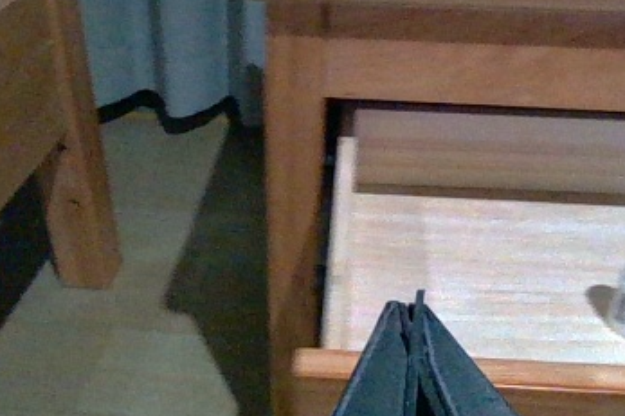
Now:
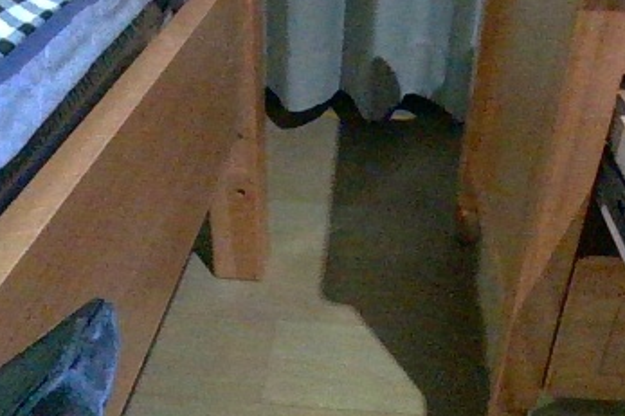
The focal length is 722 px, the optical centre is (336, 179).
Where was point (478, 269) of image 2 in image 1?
hidden
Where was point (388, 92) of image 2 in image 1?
hidden
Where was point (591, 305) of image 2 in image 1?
hidden
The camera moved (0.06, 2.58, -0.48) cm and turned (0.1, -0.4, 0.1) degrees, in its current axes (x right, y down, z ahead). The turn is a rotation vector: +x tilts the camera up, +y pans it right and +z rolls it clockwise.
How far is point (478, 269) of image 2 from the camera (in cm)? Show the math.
Same point in image 1: hidden, so can't triangulate
Depth by eye ≈ 90.0 cm
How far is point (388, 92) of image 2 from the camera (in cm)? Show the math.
Same point in image 1: hidden, so can't triangulate
Depth by eye ≈ 115.6 cm
